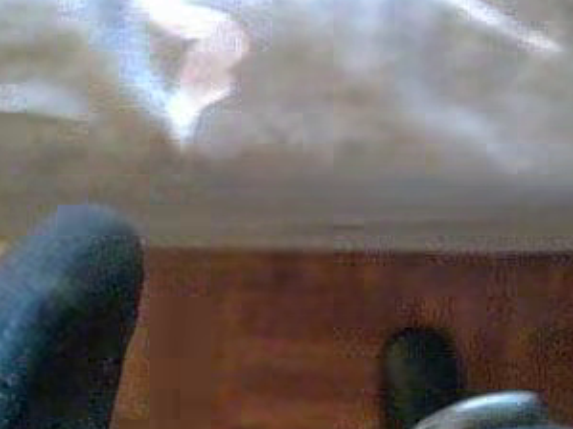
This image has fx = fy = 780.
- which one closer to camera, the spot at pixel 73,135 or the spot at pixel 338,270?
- The spot at pixel 73,135
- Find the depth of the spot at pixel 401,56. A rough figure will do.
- Roughly 10 inches
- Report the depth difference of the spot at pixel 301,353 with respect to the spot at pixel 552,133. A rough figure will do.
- Roughly 17 inches
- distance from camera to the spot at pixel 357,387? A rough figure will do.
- Roughly 27 inches
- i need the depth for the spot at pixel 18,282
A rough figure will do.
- Roughly 3 inches
